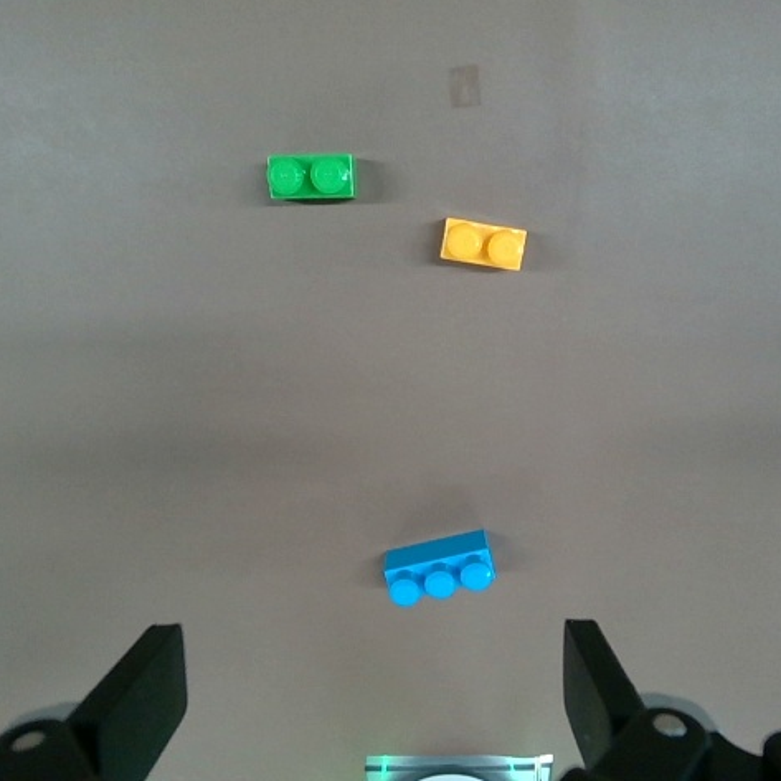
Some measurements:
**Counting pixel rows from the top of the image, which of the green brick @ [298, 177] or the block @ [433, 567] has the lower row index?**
the green brick

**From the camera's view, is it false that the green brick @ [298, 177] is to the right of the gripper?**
yes

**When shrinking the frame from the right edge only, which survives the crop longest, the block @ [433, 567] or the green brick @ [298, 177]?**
the green brick

